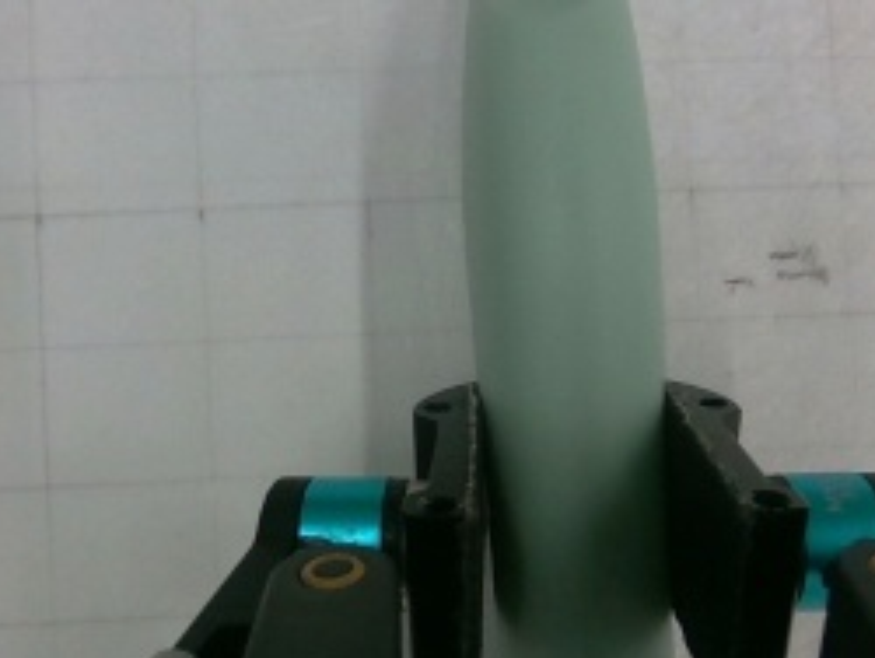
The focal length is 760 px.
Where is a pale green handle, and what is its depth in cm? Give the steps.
Location: (558, 169)
Opposite edges: (489, 423), (661, 415)
Apparent size = sqrt((661 - 489)^2 + (423 - 415)^2) = 172 px
Physical size ≈ 1.9 cm
Depth = focal length * physical size / apparent size = 760 * 1.9 / 172 = 8.4 cm
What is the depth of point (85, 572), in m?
0.110
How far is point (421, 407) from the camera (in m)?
0.089
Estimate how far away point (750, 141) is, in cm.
11.4
